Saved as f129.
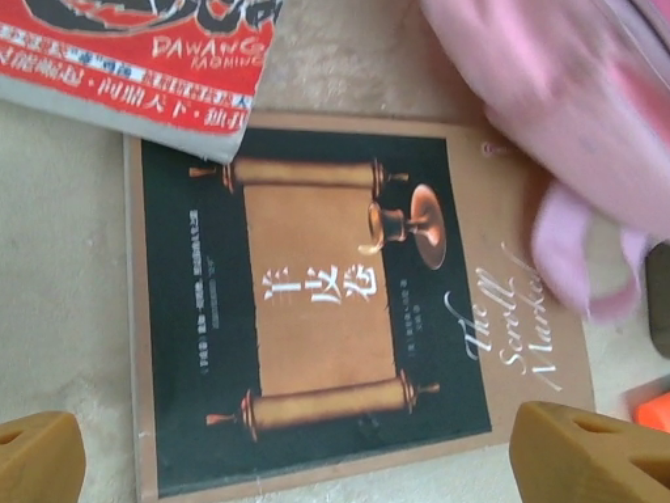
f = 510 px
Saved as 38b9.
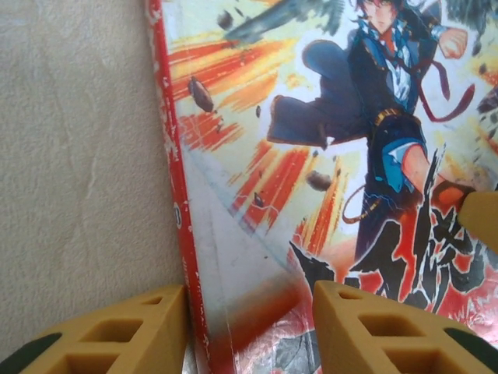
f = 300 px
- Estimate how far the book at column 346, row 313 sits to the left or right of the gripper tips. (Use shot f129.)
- Right: 2.2 cm
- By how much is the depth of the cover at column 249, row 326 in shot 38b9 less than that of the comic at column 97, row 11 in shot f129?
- 10.2 cm
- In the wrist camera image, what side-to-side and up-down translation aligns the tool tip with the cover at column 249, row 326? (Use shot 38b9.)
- Right: 0.0 cm / down: 0.4 cm
